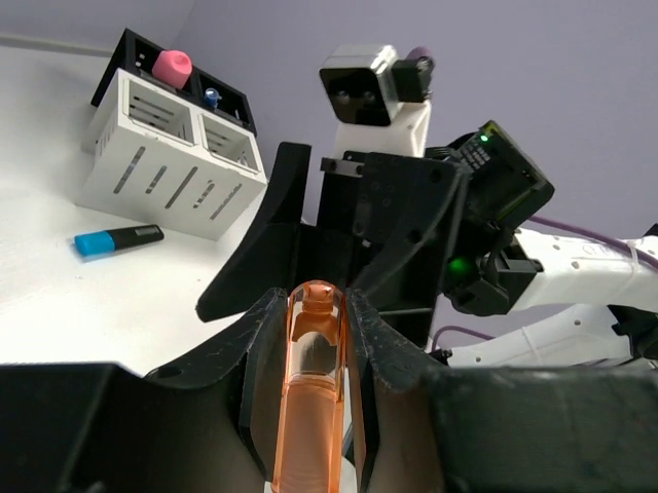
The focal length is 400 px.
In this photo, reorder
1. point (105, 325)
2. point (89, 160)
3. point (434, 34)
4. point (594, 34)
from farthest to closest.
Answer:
point (434, 34)
point (594, 34)
point (89, 160)
point (105, 325)

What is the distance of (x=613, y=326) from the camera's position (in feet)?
1.384

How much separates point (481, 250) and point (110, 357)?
35.2 cm

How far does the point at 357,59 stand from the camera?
0.216 meters

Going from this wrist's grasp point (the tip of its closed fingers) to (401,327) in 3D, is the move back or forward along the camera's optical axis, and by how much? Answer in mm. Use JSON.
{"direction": "forward", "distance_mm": 61}

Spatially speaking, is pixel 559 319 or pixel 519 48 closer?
pixel 559 319

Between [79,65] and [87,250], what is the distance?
0.374 metres

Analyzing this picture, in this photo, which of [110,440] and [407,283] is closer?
[110,440]

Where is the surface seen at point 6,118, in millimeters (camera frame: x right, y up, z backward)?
(-385, 158, -471)

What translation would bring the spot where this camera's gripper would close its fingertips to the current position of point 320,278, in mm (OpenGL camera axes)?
(-2, 0, -103)

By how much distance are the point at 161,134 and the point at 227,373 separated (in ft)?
1.404

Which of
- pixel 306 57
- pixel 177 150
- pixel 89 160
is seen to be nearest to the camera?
pixel 177 150

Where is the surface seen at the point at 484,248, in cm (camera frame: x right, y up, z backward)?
(11.6, 0.3, -30.4)

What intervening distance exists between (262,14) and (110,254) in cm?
54.4

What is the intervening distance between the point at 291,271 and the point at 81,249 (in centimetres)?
29.1

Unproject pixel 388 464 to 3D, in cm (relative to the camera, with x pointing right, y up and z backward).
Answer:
(0.8, -3.2, -5.9)

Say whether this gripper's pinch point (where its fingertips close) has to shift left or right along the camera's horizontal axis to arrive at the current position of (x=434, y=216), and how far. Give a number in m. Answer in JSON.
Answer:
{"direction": "right", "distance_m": 0.054}

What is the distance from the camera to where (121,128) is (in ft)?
1.325

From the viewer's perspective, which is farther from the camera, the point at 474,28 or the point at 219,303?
the point at 474,28

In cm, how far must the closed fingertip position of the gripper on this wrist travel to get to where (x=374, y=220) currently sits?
9.0

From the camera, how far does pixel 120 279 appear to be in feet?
1.453

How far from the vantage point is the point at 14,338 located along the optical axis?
1.114 feet

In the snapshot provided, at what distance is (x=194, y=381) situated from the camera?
0.066m

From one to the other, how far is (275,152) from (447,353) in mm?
528

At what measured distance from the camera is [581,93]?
23.56 inches

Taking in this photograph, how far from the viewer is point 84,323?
38.8 centimetres

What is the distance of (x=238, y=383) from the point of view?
7.3 centimetres
